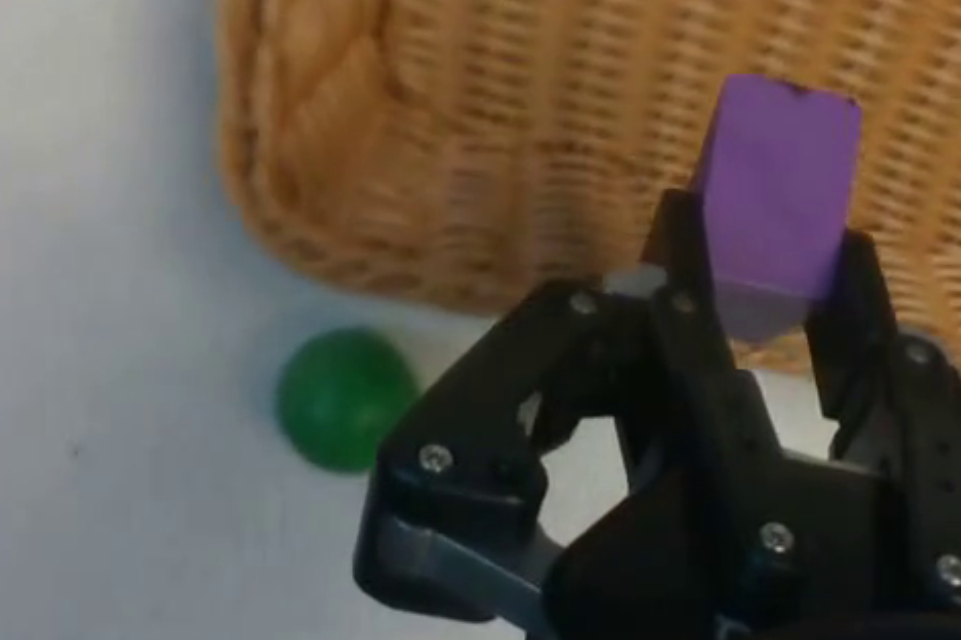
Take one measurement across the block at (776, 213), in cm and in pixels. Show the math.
Physical size: about 2.7 cm
Edge pixels: (699, 195), (845, 229)
Size in pixels = sqrt((845 - 699)^2 + (229 - 195)^2) = 150 px
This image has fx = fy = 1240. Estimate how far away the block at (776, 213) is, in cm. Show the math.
Distance = focal length * physical size / size in pixels = 1240 * 2.7 / 150 = 22.3 cm
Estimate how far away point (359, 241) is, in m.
0.316
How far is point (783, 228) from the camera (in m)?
0.219
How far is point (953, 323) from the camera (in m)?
0.365
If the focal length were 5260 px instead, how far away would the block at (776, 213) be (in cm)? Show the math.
Distance = focal length * physical size / size in pixels = 5260 * 2.7 / 150 = 94.7 cm
